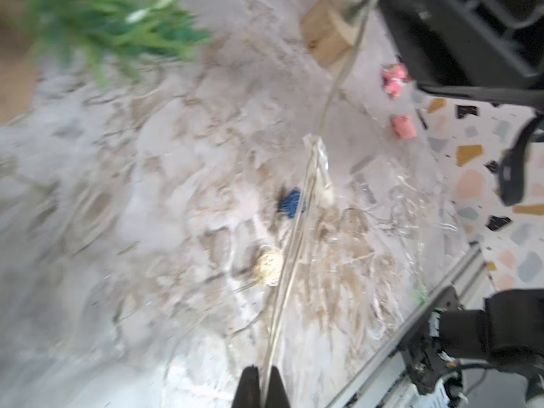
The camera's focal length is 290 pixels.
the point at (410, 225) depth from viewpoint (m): 0.499
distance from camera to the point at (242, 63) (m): 0.350
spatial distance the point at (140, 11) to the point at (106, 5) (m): 0.011
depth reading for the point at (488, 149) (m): 0.621
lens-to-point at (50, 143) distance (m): 0.204
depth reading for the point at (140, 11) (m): 0.103
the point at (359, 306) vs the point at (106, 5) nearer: point at (106, 5)
